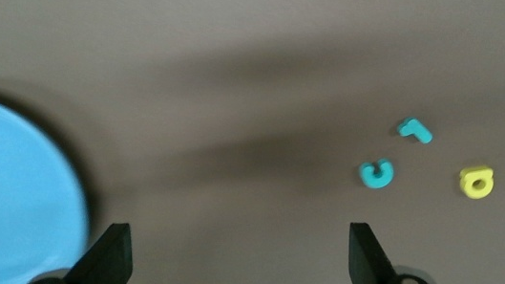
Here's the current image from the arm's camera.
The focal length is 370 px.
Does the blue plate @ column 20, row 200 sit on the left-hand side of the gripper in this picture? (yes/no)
yes

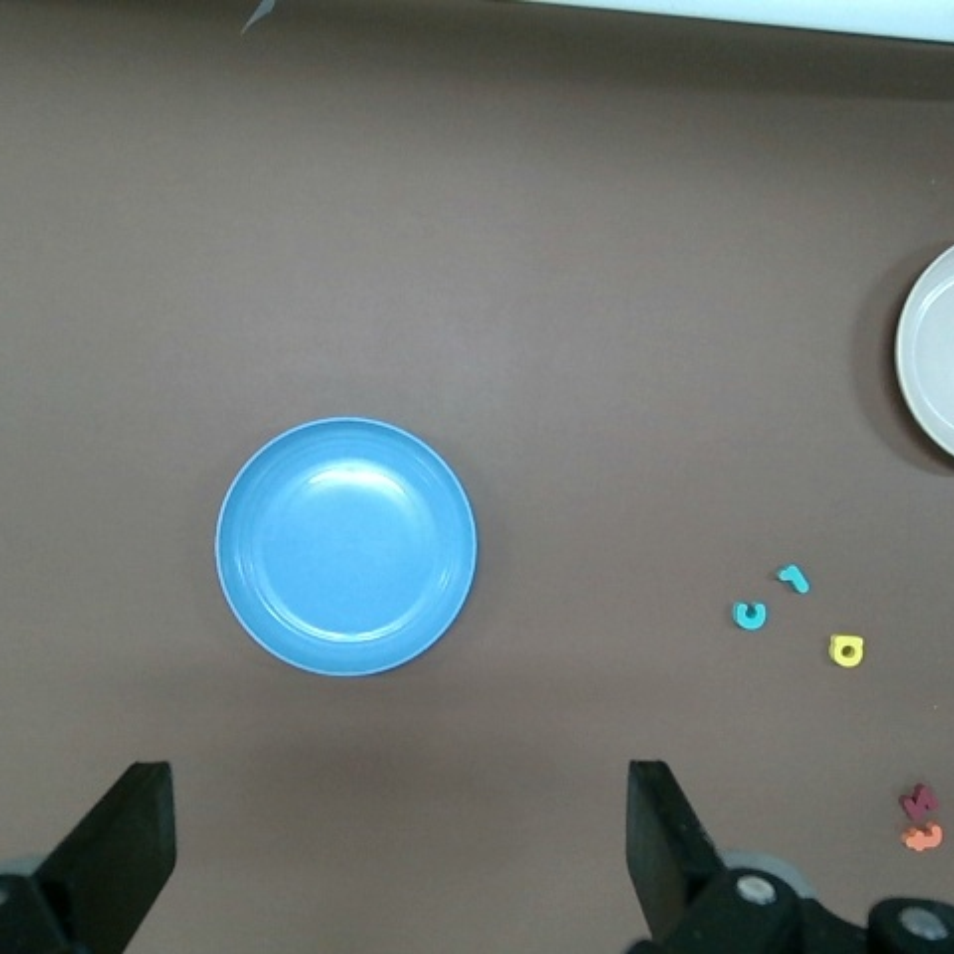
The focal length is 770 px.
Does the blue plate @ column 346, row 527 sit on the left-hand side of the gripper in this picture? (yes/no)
yes

